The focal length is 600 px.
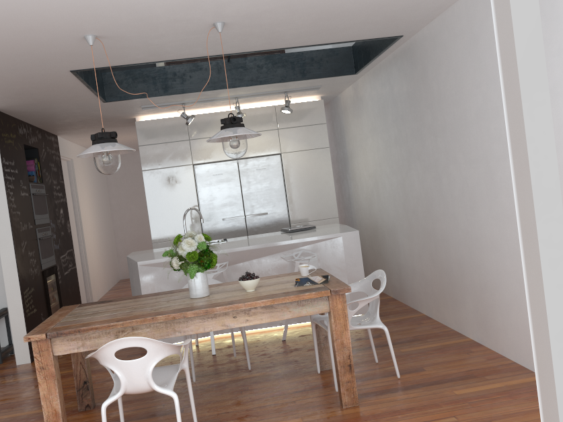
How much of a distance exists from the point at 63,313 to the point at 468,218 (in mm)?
2964

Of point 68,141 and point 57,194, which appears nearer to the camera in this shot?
point 57,194

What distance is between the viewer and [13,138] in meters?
6.23

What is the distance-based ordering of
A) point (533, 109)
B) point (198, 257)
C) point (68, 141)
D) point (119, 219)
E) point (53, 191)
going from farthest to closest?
1. point (119, 219)
2. point (68, 141)
3. point (53, 191)
4. point (198, 257)
5. point (533, 109)

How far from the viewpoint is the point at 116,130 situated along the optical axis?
8.48m

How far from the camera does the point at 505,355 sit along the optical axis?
13.7 feet

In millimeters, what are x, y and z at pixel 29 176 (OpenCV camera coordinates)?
(-2855, -393, 6742)

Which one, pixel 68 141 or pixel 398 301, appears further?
pixel 68 141

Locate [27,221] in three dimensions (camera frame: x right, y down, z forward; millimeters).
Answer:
(-2697, 110, 6301)

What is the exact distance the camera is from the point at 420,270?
5.67 m

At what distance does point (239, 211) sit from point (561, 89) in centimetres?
492

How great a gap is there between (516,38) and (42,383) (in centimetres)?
303

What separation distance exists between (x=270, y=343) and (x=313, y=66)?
296cm

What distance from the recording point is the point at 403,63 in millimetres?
5379

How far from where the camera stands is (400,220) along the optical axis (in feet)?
19.9

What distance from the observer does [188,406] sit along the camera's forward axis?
401 cm

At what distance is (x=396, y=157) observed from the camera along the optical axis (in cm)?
592

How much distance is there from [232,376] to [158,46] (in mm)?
2518

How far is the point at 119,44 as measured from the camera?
4099 millimetres

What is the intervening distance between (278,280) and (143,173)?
148 inches

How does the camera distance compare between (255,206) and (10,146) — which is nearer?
(10,146)

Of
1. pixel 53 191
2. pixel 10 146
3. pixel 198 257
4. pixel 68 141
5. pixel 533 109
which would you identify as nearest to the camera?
pixel 533 109

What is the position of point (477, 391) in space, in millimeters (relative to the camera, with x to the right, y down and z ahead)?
(1181, 1090, 3614)
